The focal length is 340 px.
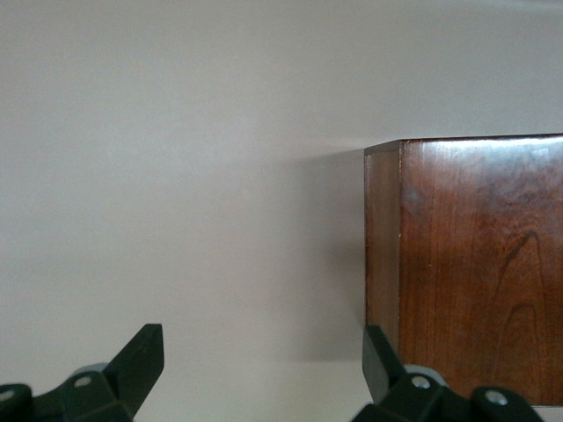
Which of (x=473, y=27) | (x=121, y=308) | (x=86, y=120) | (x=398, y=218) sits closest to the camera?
(x=398, y=218)

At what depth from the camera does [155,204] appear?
630 millimetres

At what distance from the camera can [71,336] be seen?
671mm

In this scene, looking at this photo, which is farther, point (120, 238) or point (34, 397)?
point (120, 238)

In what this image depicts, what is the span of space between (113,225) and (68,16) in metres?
0.374

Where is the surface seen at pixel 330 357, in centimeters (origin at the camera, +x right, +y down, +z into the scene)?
(8.9, 27.7, 66.0)

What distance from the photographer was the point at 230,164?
0.616m

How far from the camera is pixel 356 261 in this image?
632mm

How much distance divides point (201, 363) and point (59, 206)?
0.407 metres

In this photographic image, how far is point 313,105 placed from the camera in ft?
1.958

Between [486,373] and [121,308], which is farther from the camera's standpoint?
[121,308]

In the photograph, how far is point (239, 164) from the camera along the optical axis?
61.6 cm

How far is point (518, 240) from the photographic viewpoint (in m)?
0.405

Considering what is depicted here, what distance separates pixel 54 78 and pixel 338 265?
0.614 m

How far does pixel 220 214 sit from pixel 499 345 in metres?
0.469

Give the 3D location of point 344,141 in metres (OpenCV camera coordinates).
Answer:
(0.106, -0.131, 0.603)

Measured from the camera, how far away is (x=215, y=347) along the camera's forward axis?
2.183 ft
